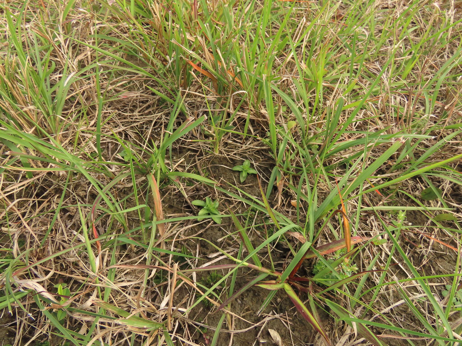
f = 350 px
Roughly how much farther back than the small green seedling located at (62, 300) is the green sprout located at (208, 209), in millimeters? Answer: 63 mm
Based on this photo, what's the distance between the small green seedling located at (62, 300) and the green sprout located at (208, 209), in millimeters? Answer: 192 mm
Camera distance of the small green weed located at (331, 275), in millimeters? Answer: 411 mm
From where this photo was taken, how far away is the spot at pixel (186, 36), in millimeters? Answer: 494 mm
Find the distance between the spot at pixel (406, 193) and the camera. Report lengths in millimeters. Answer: 485 mm
